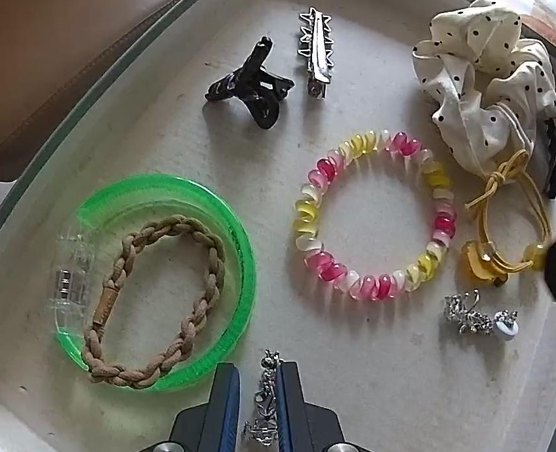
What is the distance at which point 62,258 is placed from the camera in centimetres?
13.0

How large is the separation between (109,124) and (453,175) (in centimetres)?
14.6

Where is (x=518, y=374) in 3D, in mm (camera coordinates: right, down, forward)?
(102, 59, 140)

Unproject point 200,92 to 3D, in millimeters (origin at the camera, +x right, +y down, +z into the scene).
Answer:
(-34, -61, 173)

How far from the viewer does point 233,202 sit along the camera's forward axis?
154 millimetres

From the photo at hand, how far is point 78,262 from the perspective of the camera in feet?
0.439

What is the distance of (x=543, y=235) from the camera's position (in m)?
0.164

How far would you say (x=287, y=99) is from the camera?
0.174m

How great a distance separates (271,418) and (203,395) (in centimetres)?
2.5

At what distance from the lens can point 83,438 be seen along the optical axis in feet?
0.390

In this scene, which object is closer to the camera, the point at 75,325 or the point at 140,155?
the point at 75,325

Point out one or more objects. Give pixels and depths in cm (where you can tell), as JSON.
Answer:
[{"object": "green bangle", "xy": [235, 243]}, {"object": "silver barrette", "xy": [314, 50], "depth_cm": 17.7}, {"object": "small silver ornament", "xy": [265, 407], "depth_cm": 12.7}, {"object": "yellow hair tie", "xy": [511, 224]}, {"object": "shallow white tray", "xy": [6, 401], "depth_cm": 12.0}, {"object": "pink-yellow bead bracelet", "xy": [376, 217]}]

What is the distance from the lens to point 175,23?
0.156 meters

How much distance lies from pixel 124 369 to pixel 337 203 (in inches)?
3.96

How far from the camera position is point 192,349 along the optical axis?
13.2cm

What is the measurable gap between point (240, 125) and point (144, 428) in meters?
0.125

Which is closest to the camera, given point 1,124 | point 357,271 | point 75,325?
point 75,325

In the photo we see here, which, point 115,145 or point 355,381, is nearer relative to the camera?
point 355,381
